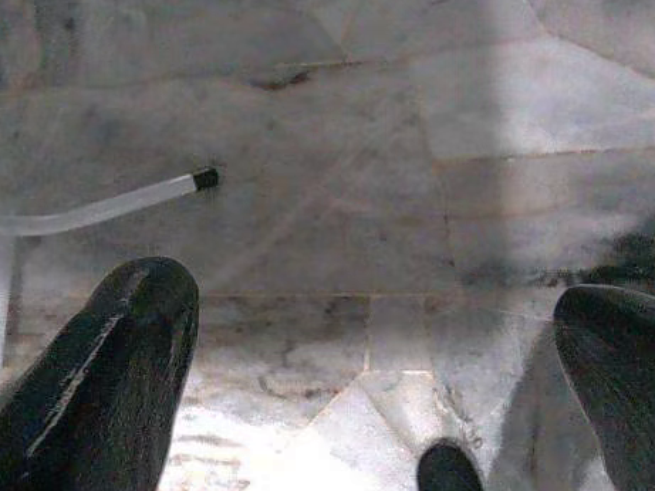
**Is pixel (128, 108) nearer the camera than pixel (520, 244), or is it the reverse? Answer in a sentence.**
Pixel (520, 244) is closer.

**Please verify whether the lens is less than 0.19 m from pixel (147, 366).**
Yep

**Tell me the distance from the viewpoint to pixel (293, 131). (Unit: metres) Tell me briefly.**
Around 0.727 m.

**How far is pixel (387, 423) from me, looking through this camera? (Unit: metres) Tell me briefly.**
Around 0.619 m.

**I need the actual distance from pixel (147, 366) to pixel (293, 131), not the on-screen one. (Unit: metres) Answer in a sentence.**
My estimate is 0.671 m.

